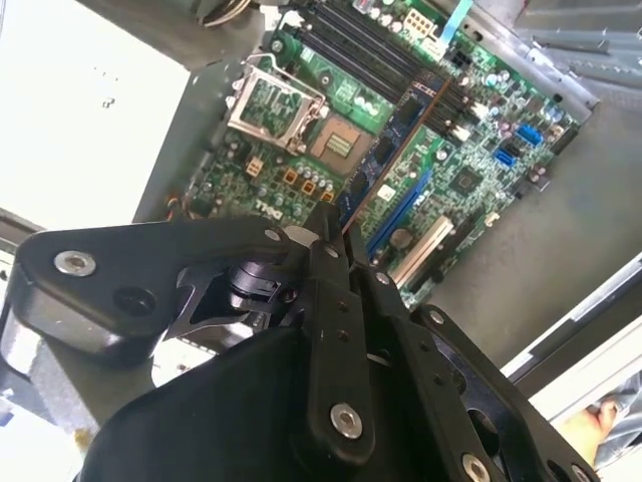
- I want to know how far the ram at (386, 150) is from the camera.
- ~14.1 cm
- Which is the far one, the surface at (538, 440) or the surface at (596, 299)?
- the surface at (596, 299)
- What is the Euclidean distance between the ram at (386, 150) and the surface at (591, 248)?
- ~20.1 cm
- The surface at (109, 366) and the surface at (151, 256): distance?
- ~2.3 cm
